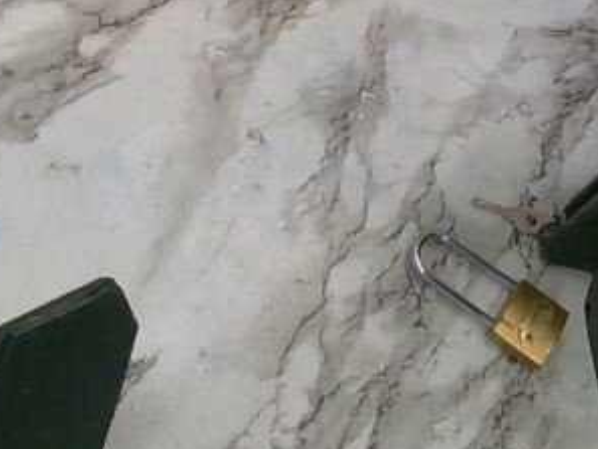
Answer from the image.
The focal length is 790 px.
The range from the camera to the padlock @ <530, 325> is 0.333 m.
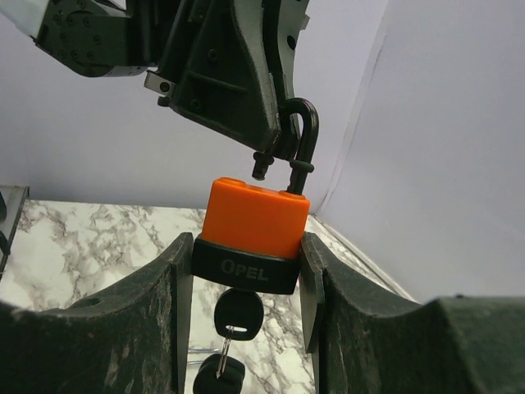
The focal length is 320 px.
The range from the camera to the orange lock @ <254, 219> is 0.130 m.
